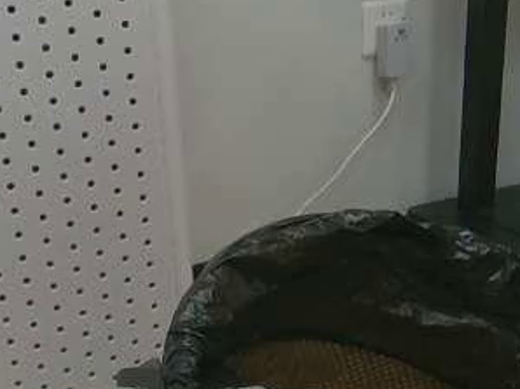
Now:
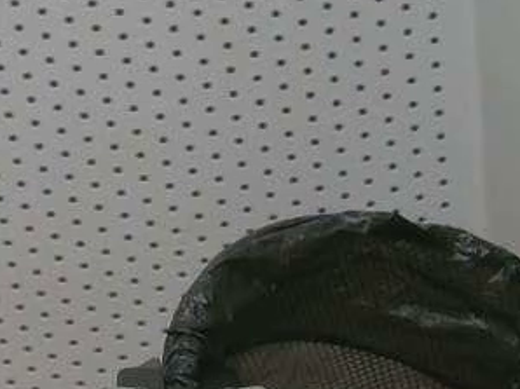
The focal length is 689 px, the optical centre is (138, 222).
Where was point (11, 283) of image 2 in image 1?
out of view
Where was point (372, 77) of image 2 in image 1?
out of view
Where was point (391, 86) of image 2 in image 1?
out of view
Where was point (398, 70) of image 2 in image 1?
out of view
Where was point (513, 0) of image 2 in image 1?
out of view
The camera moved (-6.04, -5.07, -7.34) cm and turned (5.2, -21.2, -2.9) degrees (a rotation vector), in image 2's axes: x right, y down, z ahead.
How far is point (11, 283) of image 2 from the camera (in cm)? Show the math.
Match in image 1: out of view, so can't triangulate
Depth ≈ 49.5 cm
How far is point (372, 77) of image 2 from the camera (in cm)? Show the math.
Match in image 1: out of view, so can't triangulate
Depth ≈ 45.8 cm
